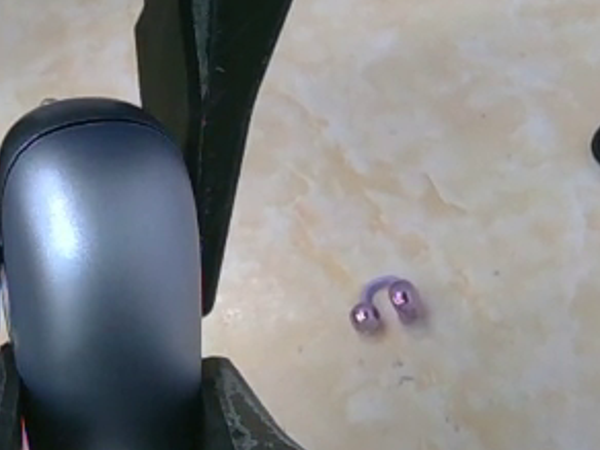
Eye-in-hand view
farther of the spot at (405,11) and the spot at (5,354): The spot at (405,11)
estimated 3D distance, the spot at (163,389) to the spot at (5,354): 2.9 cm
the spot at (338,323) distance from lens: 39.2 cm
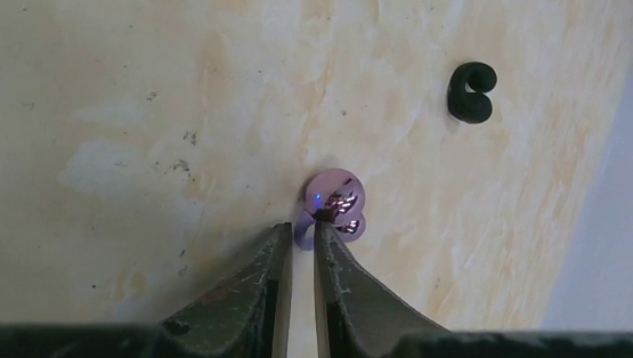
farther of the spot at (429,302) and the spot at (175,249): The spot at (429,302)
estimated 3D distance, the spot at (364,159) to the spot at (280,179): 4.1 cm
the spot at (7,112) distance from lens: 8.8 cm
